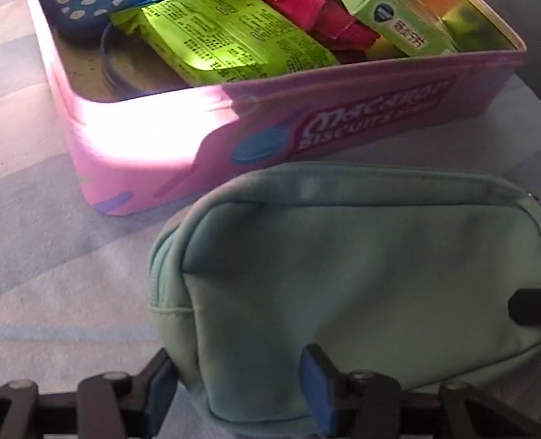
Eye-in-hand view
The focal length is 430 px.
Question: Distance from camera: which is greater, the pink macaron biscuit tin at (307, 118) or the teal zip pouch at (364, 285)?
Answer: the pink macaron biscuit tin

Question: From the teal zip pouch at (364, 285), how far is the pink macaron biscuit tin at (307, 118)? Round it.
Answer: 8cm

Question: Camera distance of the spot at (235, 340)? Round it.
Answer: 14cm

